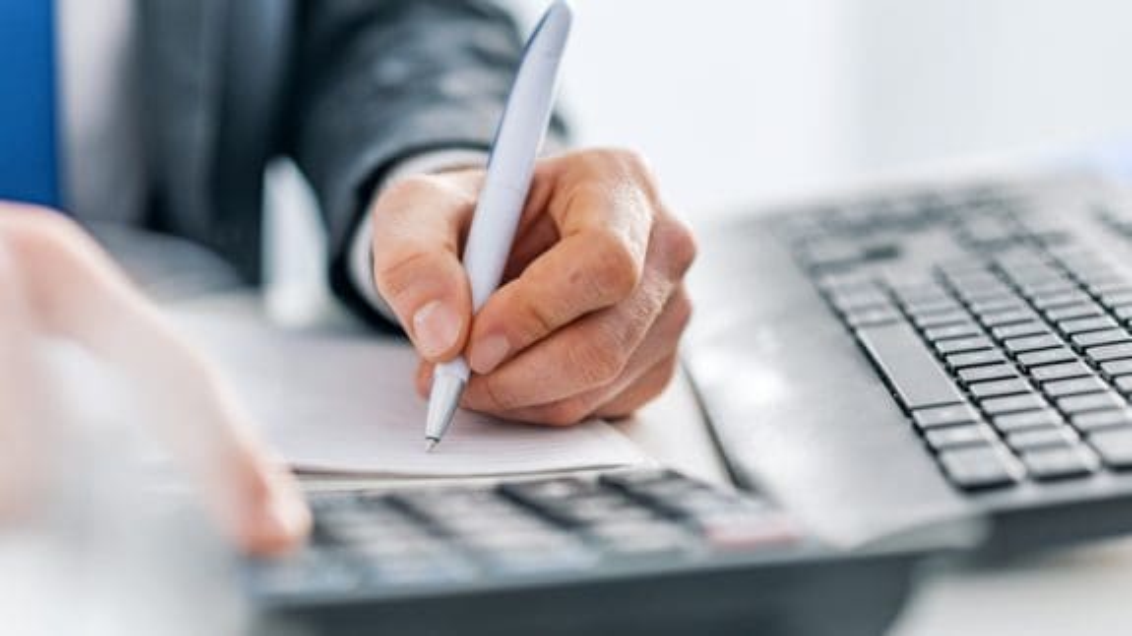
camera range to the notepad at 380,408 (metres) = 0.77
